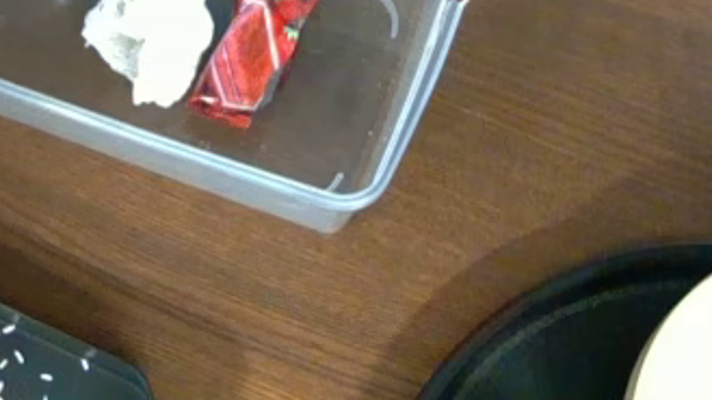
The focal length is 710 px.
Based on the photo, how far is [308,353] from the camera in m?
0.362

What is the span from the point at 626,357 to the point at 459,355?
3.37 inches

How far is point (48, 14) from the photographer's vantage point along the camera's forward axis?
15.77 inches

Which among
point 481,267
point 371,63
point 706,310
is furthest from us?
point 371,63

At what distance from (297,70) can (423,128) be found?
3.11 inches

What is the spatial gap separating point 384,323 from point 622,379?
12.1cm

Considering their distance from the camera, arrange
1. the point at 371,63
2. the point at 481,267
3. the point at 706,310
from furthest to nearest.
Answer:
the point at 371,63 → the point at 481,267 → the point at 706,310

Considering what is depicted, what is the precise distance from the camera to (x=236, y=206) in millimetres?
380

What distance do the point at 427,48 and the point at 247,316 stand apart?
0.163 m

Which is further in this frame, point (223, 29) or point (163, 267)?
point (223, 29)

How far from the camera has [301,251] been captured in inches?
14.84

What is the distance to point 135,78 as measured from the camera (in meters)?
0.369

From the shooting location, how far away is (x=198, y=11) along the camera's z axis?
1.228 ft

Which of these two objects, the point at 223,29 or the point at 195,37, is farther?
the point at 223,29

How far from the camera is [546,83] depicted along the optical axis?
42.2 cm

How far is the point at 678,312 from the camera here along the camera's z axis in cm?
34.8

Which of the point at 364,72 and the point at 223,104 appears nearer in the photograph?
the point at 223,104

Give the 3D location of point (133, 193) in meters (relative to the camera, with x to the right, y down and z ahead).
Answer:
(-0.124, -0.004, 0.377)

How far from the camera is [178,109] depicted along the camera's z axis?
38.9 cm

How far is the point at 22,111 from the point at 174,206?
0.094 meters

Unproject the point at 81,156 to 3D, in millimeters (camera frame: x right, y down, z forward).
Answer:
(-155, -24, 379)

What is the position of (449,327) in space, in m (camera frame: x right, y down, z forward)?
(0.047, 0.066, 0.374)
